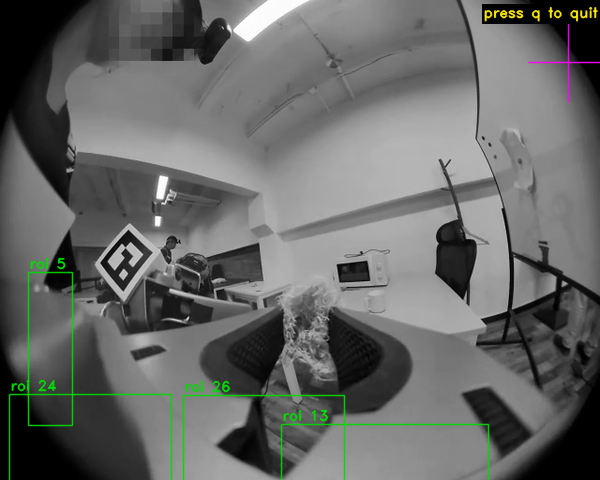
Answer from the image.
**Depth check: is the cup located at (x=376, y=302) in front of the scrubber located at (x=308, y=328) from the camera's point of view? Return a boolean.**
False

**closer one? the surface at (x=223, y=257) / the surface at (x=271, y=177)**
surface at (x=271, y=177)

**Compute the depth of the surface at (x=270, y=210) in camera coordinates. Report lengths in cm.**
209

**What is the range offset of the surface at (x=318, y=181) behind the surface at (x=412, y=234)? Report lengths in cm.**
51

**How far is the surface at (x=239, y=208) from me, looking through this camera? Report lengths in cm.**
290

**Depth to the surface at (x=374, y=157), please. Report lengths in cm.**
129

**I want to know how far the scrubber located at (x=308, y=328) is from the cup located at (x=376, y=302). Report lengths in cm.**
63

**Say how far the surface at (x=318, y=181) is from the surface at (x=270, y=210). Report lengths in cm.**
84

